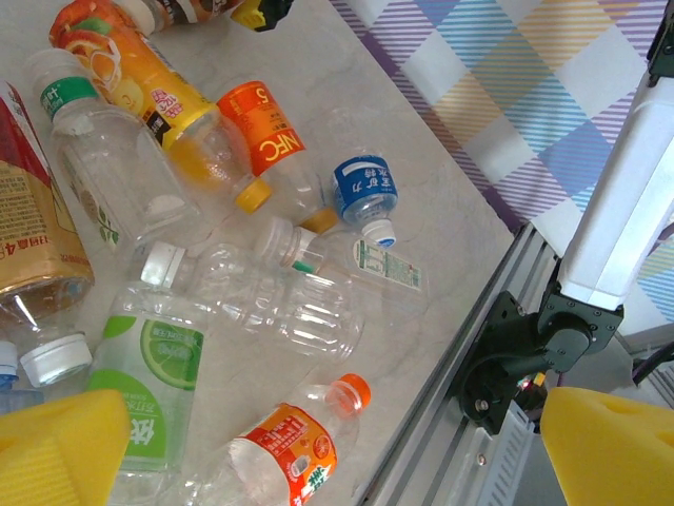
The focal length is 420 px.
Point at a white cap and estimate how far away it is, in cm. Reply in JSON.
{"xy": [55, 361], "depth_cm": 21.5}
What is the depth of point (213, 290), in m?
0.280
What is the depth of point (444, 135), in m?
0.735
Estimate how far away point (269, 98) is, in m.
0.374
